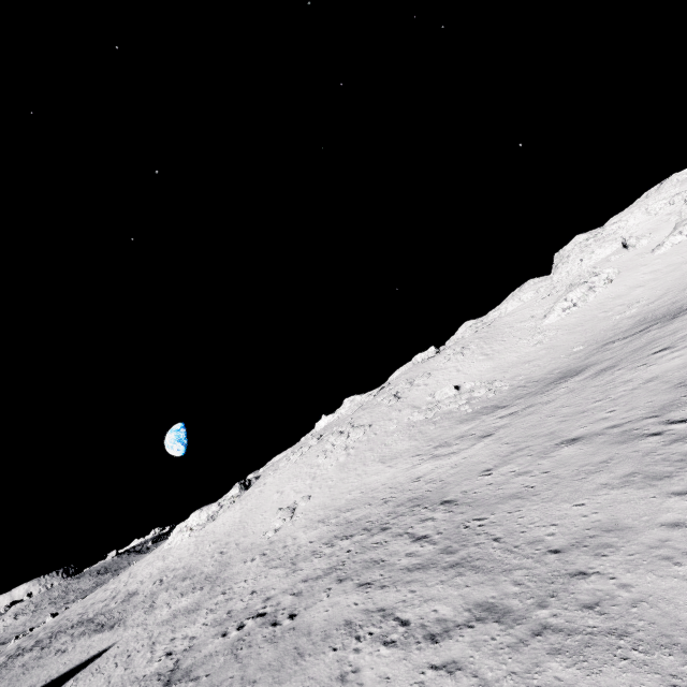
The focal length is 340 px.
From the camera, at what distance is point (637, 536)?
9.31 metres

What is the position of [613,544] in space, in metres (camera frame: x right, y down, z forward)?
(7.42, 5.53, 9.44)

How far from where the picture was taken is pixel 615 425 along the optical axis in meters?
15.4

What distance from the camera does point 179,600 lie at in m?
27.3

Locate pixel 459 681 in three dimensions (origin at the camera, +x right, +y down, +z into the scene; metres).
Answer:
(2.67, 7.75, 7.89)

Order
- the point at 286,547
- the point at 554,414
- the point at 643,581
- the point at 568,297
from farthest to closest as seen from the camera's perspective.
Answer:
the point at 568,297 → the point at 286,547 → the point at 554,414 → the point at 643,581

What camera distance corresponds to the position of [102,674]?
20.8m

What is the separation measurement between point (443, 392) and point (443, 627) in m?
31.2

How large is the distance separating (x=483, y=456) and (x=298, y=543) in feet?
48.9

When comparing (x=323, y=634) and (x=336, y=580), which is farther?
(x=336, y=580)

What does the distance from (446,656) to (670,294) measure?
132 ft

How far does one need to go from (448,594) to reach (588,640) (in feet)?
14.1

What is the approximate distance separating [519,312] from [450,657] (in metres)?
54.8

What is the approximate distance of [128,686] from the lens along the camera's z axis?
17.5 meters

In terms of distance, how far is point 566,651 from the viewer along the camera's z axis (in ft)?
24.2

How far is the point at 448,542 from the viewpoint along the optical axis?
13750mm

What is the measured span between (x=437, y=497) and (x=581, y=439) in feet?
24.8

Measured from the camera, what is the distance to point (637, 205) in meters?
60.4

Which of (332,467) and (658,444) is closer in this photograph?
(658,444)

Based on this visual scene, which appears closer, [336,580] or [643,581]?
[643,581]

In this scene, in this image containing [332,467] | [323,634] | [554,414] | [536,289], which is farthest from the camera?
[536,289]

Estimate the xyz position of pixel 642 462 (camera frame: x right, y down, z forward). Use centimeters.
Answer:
(1048, 416, 1204)

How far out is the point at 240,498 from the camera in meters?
48.8
